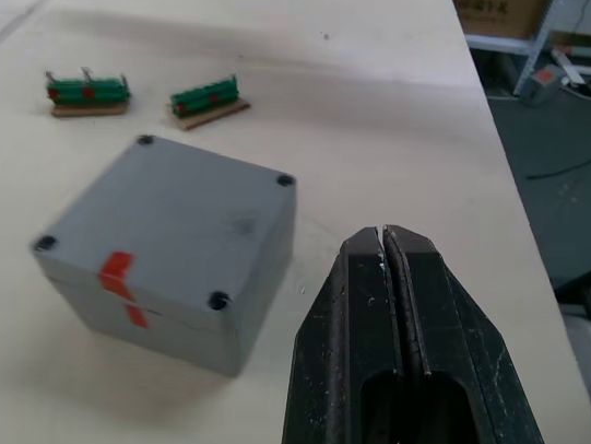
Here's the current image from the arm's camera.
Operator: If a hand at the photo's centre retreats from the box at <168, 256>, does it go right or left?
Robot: Right.
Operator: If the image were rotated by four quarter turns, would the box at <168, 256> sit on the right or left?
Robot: Left.
